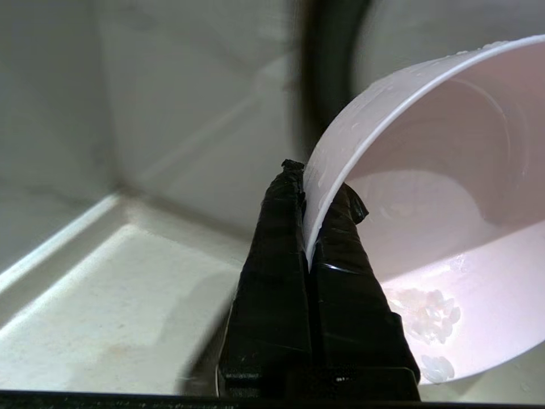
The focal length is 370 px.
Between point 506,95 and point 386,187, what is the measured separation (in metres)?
0.055

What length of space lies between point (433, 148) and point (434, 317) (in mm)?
74

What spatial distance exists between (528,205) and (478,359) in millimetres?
68

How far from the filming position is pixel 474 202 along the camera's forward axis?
0.167m

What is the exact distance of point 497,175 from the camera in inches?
6.31

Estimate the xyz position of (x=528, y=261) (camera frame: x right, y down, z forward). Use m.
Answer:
(0.109, 0.024, 0.159)

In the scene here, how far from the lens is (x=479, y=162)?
16.0cm

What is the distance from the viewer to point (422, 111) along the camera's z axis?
14.9 cm

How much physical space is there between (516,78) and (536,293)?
0.282 ft

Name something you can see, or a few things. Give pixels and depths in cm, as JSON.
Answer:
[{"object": "bowl", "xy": [476, 142], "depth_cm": 15.6}]

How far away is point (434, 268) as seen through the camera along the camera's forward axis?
6.90 inches

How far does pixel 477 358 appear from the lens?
15.1 cm

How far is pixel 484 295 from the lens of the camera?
0.537 ft

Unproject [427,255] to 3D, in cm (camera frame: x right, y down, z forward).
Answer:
(7.2, 2.4, 17.5)

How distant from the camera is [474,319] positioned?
16.0 centimetres
